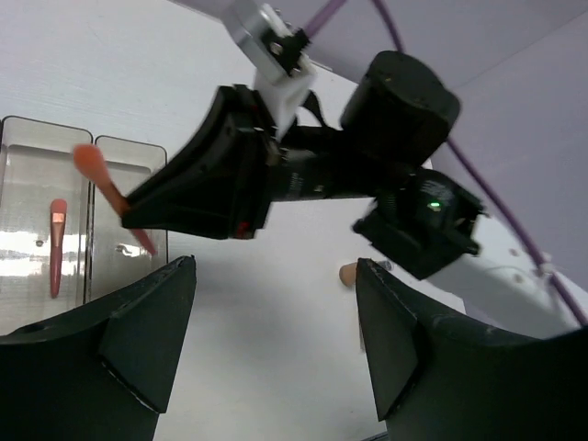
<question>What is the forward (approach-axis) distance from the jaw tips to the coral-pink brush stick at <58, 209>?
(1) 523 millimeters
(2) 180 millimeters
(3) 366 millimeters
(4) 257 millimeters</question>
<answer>(2)</answer>
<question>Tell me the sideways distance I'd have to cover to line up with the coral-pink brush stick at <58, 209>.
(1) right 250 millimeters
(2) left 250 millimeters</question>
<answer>(2)</answer>
